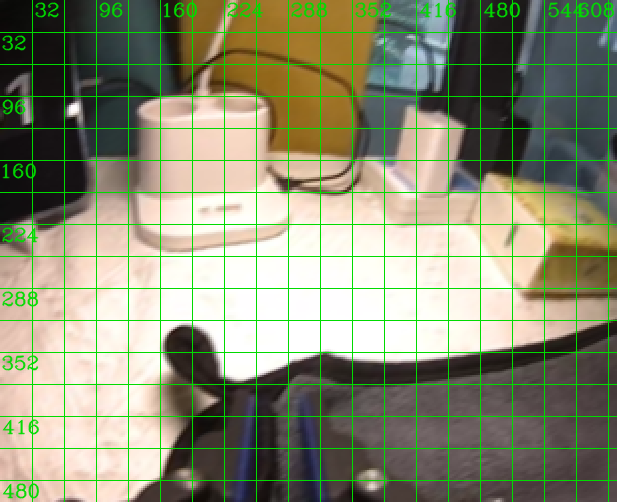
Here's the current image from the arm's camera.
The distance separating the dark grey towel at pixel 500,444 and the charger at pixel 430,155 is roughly 7.9 inches.
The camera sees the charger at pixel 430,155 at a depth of 10.5 inches.
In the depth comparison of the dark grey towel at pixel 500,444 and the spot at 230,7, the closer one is the dark grey towel at pixel 500,444.
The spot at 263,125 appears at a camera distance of 10.2 inches.
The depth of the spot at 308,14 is 9.3 inches.
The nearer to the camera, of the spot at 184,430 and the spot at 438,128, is the spot at 184,430.
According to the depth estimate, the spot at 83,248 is 8.5 inches from the camera.
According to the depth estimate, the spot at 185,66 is 10.5 inches from the camera.
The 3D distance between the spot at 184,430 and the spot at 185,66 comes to 10.0 inches.
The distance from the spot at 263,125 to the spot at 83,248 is 5.7 inches.
